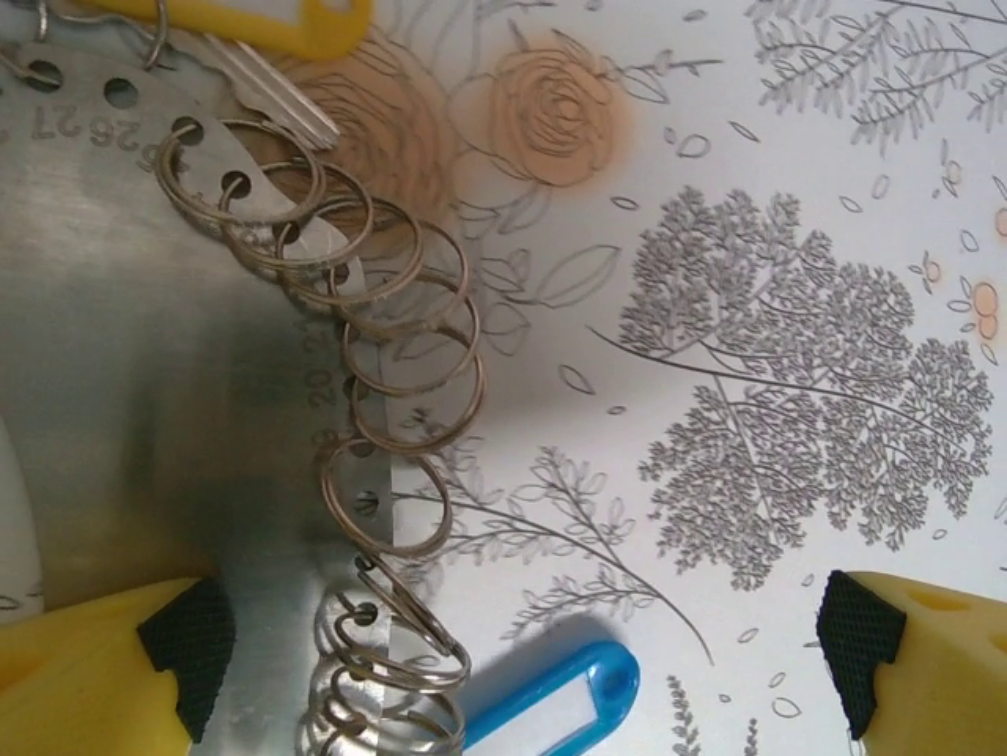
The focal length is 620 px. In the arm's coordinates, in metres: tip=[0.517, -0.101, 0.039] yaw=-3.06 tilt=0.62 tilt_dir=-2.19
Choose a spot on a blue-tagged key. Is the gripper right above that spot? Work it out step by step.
Blue-tagged key: at (551, 703)
Spot straight below the gripper: (471, 566)
Gap right in the image ≈ 0.017 m
Gap up in the image ≈ -0.029 m
Image right, in the arm's axes = (cos(yaw), sin(yaw)) = (cos(-3.06), sin(-3.06)) = (-0.997, -0.082)
Image up, in the arm's axes = (-sin(yaw), cos(yaw)) = (0.082, -0.997)
Move = gap right * image right + gap up * image up = 0.017 * (-0.997, -0.082) + (-0.029) * (0.082, -0.997) = (-0.019, 0.028) m
New position = tip + move = (0.517, -0.101) + (-0.019, 0.028) = (0.498, -0.073) m
Length of the move = sqrt((-0.019)^2 + 0.028^2) = 0.034 m
Lined up (within 0.02 m)? 0.034 >= 0.02, so no
